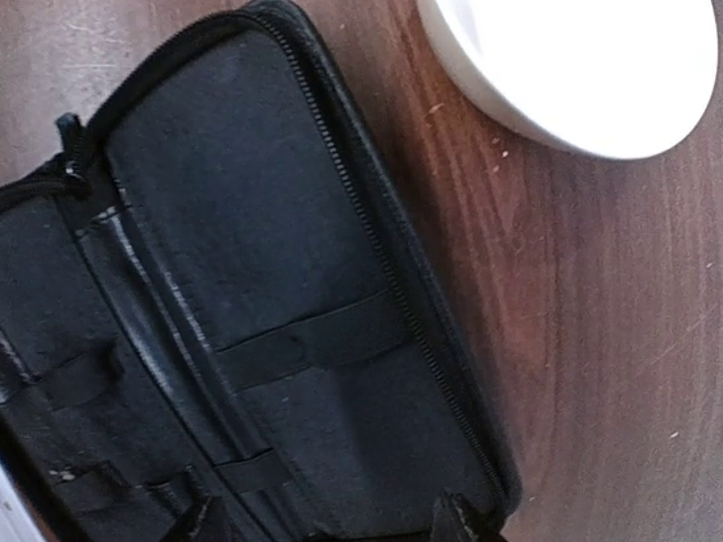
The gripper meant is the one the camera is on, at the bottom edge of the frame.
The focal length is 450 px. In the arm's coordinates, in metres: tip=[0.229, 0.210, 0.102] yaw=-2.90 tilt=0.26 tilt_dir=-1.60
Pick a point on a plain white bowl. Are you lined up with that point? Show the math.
Plain white bowl: at (594, 61)
Going straight down, the gripper lands at: (315, 393)
Gap right in the image ≈ 0.082 m
Gap up in the image ≈ 0.114 m
Image right, in the arm's axes = (cos(yaw), sin(yaw)) = (cos(-2.90), sin(-2.90)) = (-0.971, -0.239)
Image up, in the arm's axes = (-sin(yaw), cos(yaw)) = (0.239, -0.971)
Move = gap right × image right + gap up × image up = 0.082 × (-0.971, -0.239) + 0.114 × (0.239, -0.971) = (-0.052, -0.130) m
Target = tip + move = (0.229, 0.210) + (-0.052, -0.130) = (0.177, 0.080) m
Length of the move = √((-0.052)² + (-0.130)²) = 0.140 m
Lined up (within 0.02 m)? 0.140 ≥ 0.02, so no
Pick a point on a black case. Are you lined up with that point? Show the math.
Black case: at (194, 314)
Going straight down, the gripper lands at: (315, 393)
Gap right in the image ≈ -0.045 m
Gap up in the image ≈ 0.031 m
Image right, in the arm's axes = (cos(yaw), sin(yaw)) = (cos(-2.90), sin(-2.90)) = (-0.971, -0.239)
Image up, in the arm's axes = (-sin(yaw), cos(yaw)) = (0.239, -0.971)
Move = gap right × image right + gap up × image up = -0.045 × (-0.971, -0.239) + 0.031 × (0.239, -0.971) = (0.051, -0.019) m
Target = tip + move = (0.229, 0.210) + (0.051, -0.019) = (0.280, 0.191) m
Length of the move = √(0.051² + (-0.019)²) = 0.054 m
Lined up (within 0.02 m)? 0.054 ≥ 0.02, so no
